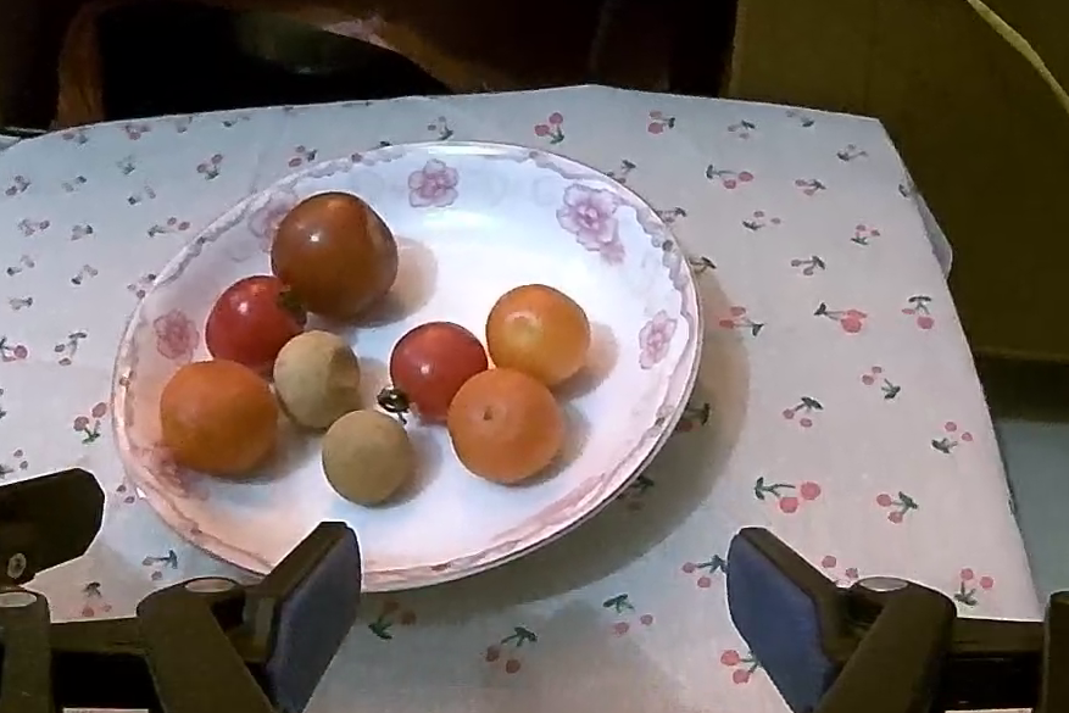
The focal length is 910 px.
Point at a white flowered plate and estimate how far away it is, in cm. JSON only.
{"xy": [616, 260], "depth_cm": 29.6}
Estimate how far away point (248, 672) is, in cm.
7.5
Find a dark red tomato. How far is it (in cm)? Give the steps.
Position in the image: (335, 252)
Edge pixels: (295, 207), (377, 303)
Apparent span = √((377 - 295)² + (303 - 207)²) = 126 px
Actual span ≈ 4.1 cm
Distance = focal length × actual span / apparent span = 910 × 4.1 / 126 = 29.6 cm
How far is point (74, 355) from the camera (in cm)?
31.1
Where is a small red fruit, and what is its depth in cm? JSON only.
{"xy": [439, 373], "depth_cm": 25.6}
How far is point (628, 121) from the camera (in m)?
0.38
